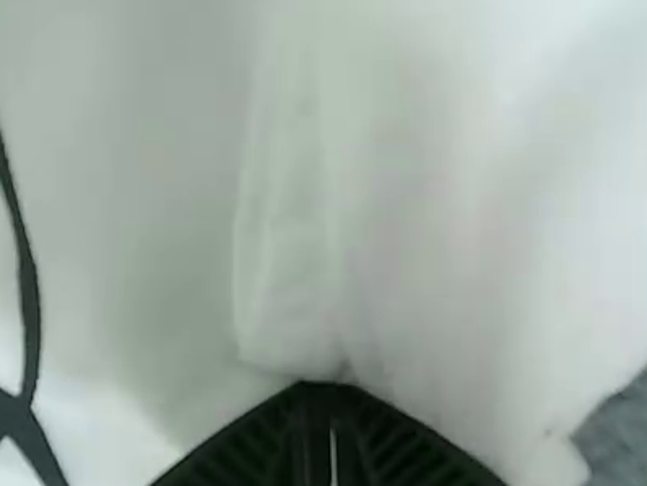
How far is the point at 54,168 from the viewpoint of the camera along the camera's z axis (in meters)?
0.137

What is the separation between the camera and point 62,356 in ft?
0.501

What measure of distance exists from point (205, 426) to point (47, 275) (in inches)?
1.81

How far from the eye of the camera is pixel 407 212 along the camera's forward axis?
0.139m

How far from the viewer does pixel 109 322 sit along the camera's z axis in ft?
0.492

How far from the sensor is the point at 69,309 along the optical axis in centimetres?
14.8

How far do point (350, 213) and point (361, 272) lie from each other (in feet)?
0.041

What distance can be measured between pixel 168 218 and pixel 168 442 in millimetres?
53

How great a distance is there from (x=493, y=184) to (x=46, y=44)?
81mm

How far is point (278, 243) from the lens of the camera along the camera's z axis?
143 mm

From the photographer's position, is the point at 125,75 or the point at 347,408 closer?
the point at 125,75

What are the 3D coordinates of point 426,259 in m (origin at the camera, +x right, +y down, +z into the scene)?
(0.020, 0.003, 0.143)

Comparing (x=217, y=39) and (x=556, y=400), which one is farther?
(x=556, y=400)

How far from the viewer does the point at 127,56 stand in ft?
0.423

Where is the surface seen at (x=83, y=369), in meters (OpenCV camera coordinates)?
(-0.049, 0.026, 0.154)

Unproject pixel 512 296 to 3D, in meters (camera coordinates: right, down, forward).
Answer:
(0.038, 0.011, 0.144)

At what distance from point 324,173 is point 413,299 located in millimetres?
32

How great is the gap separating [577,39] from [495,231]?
37 mm

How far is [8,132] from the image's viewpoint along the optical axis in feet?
0.439

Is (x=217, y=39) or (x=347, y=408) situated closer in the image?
(x=217, y=39)

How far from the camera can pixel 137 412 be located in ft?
0.521
